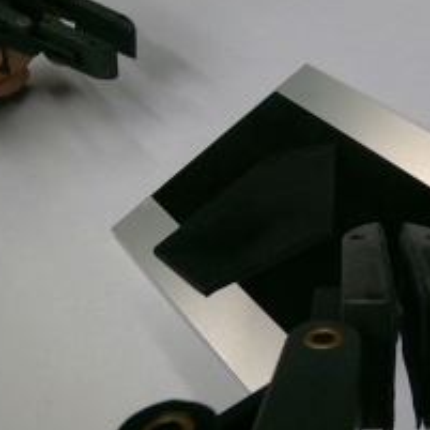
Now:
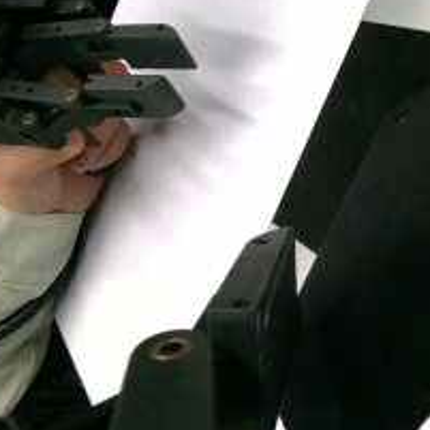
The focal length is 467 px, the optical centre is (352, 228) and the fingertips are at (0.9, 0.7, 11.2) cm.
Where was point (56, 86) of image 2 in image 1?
[9, 9]
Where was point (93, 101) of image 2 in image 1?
[40, 36]
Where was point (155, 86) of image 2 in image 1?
[103, 51]
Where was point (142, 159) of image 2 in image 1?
[29, 108]
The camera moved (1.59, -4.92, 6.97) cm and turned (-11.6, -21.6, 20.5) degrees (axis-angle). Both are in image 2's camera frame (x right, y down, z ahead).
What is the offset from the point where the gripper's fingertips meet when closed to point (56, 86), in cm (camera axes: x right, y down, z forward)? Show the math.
Match in image 1: (9, 9)
Lens distortion: small
Corrected for the turn = (9, 9) rotated by (11.6, 21.6, -20.5) degrees = (150, 37)
Parallax in x = 150 − 56 = 94 px
Pixels from centre = 150 − 352 = -202 px
Depth = (focal length × move right − pixels from centre × move ahead) / parallax = (467 × 1.59 − (-202) × 6.97) / 94 = (742.53 − (-1407.94)) / 94 = 2150.47 / 94 = 22.9 cm
Right of the camera ≈ -14.7 cm
Down from the camera ≈ -7.0 cm
Offset = (right, down, depth) − fingertips = (-14.7, -7.0, 22.9) − (0.9, 0.7, 11.2) = (-15.6, -7.7, 11.7) cm
Is that point where the fingertips would close? no
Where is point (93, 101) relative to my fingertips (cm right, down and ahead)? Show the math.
Match in image 1: (40, 36)
Lens distortion: small
Corrected for the turn = (40, 36) rotated by (11.6, 21.6, -20.5) degrees = (180, 48)
Parallax in x = 180 − 93 = 87 px
Pixels from centre = 180 − 352 = -172 px
Depth = (focal length × move right − pixels from centre × move ahead) / parallax = (467 × 1.59 − (-172) × 6.97) / 87 = (742.53 − (-1198.84)) / 87 = 1941.37 / 87 = 22.3 cm
Right of the camera = (x − centre x) × depth / focal length = (93 − 352) × 22.3 / 467 = -12.4 cm
Down from the camera = (y − centre y) × depth / focal length = (101 − 228) × 22.3 / 467 = -6.1 cm
Offset = (right, down, depth) − fingertips = (-12.4, -6.1, 22.3) − (0.9, 0.7, 11.2) = (-13.3, -6.8, 11.1) cm
Is that point where the fingertips would close? no
